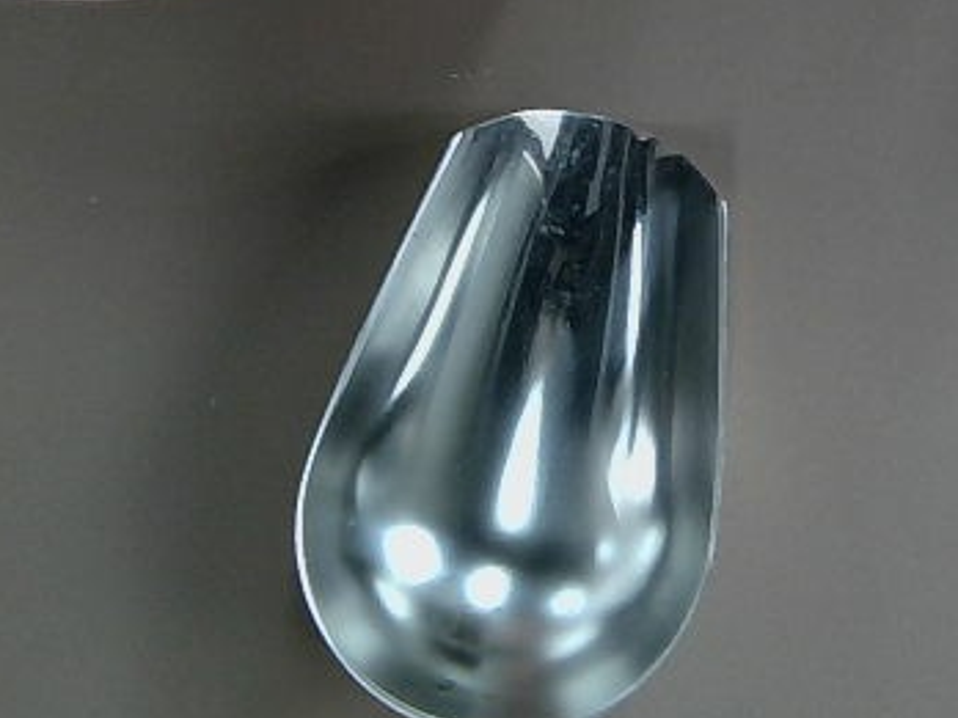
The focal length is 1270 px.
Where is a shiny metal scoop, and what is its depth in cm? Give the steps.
Pixel: (507, 499)
Edges: (305, 475), (715, 491)
Size in the image = √((715 - 305)² + (491 - 475)²) = 410 px
Actual size ≈ 9.6 cm
Distance = focal length × actual size / size in the image = 1270 × 9.6 / 410 = 29.7 cm
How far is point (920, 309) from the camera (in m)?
0.33
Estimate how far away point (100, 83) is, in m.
0.33
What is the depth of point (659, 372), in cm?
31.0
